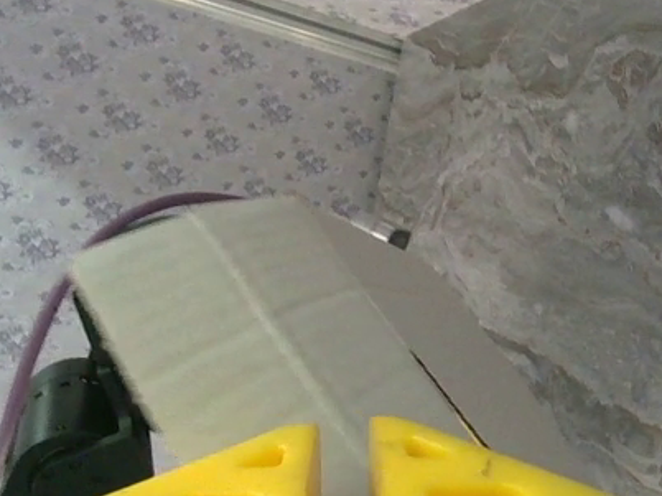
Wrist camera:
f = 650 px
Relative to the camera, the point at (234, 163) is deeper than the point at (38, 490) by 0.538 m.
Looking through the camera, the point at (344, 60) is about 0.918 m away.
The picture puts the point at (236, 65) at a depth of 0.857 m.
Measured from the camera, the point at (219, 175) is 0.855 m away.
The point at (331, 98) is at a depth of 0.913 m.
The z-distance from the camera to the point at (536, 185) is 0.607 m.
